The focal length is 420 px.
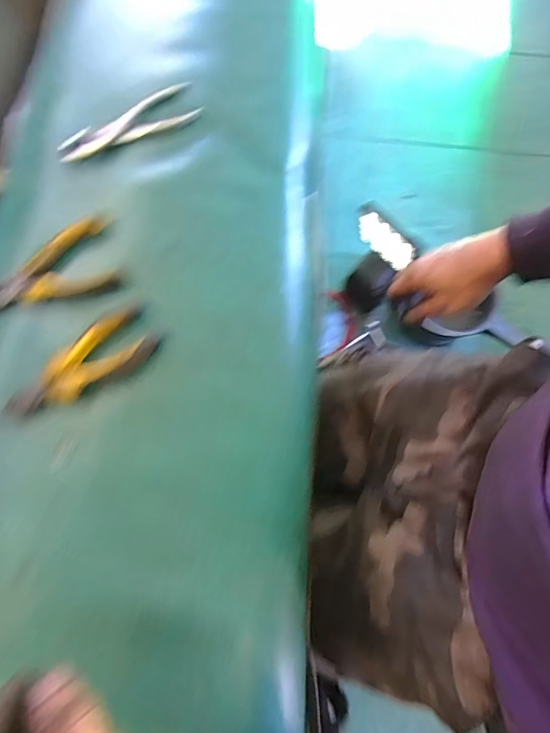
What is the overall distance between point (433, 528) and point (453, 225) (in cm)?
65.3

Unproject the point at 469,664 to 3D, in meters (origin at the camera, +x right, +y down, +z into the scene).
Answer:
(0.172, 0.264, 0.373)

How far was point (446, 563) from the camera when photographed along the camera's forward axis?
411 mm

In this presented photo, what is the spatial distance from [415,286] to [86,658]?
457 mm

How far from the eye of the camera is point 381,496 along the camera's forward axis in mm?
481

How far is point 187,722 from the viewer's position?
308mm

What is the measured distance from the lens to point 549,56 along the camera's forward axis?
1011mm

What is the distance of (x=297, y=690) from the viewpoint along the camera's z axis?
1.110ft

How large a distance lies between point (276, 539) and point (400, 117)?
3.174 ft

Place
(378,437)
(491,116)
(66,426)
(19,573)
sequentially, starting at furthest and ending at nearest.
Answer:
(491,116) → (378,437) → (66,426) → (19,573)

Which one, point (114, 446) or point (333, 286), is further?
point (333, 286)

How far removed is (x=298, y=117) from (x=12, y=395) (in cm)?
44.3

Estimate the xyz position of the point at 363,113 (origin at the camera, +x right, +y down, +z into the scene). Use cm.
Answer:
(19.9, -56.9, 95.1)

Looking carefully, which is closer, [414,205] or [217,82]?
[217,82]

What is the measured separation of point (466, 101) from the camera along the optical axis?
3.173 ft

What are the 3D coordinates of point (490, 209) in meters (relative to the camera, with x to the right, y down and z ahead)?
(0.454, -0.329, 0.886)

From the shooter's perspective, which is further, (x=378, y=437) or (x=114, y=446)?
(x=378, y=437)

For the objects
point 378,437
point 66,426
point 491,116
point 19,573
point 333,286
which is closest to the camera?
point 19,573

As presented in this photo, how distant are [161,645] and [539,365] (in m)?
0.430

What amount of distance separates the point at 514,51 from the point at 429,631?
4.147 feet

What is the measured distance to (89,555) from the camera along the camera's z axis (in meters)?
0.344

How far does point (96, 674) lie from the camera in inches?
12.28

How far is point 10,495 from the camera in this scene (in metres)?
0.353
